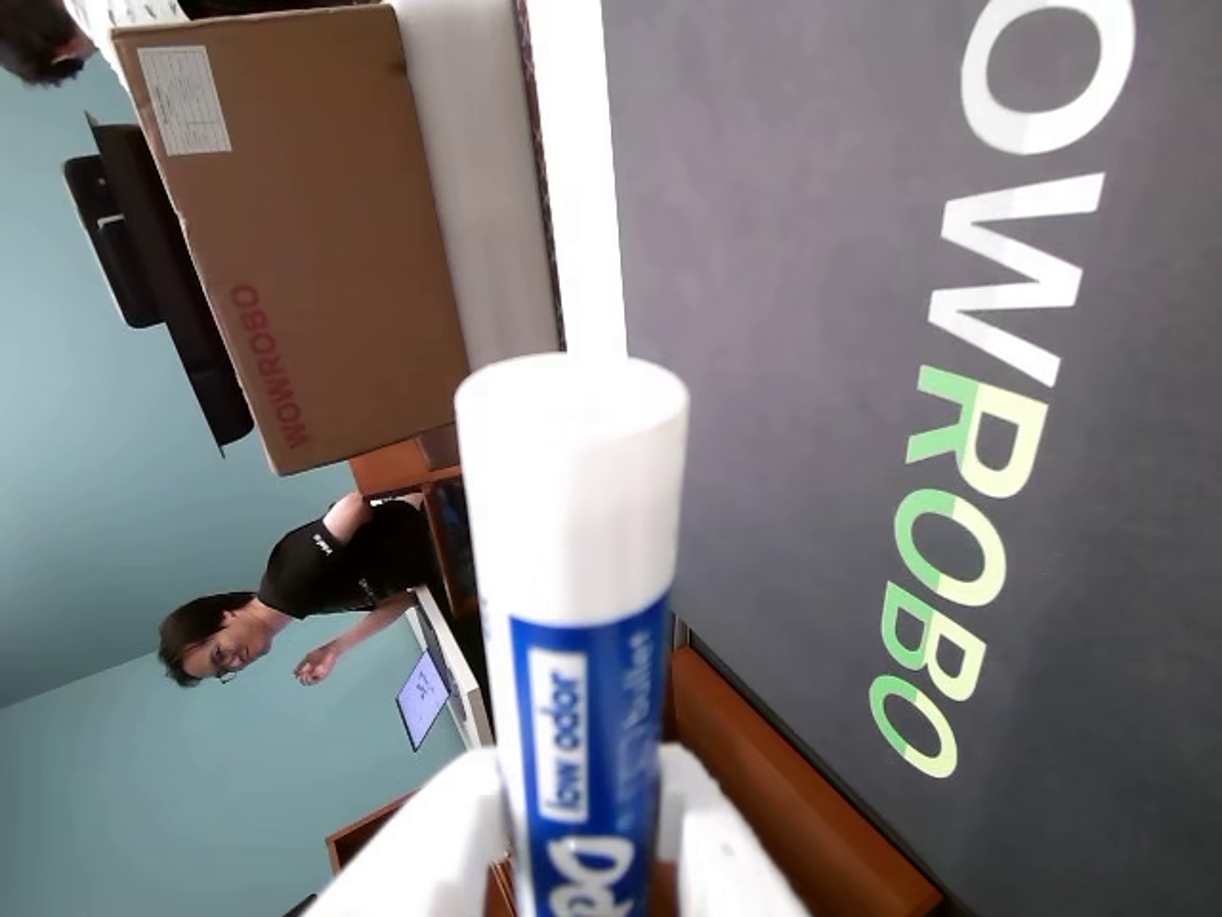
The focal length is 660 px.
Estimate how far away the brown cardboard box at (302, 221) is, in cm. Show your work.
Physical size ~ 18.5 cm
Endpoints: (194, 255), (428, 184)
Size in the image = sqrt((428 - 194)**2 + (255 - 184)**2) = 245 px
Distance = focal length * physical size / size in the image = 660 * 18.5 / 245 = 49.8 cm
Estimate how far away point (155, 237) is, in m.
0.536
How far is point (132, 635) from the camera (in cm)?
219.8
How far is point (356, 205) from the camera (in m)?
0.530
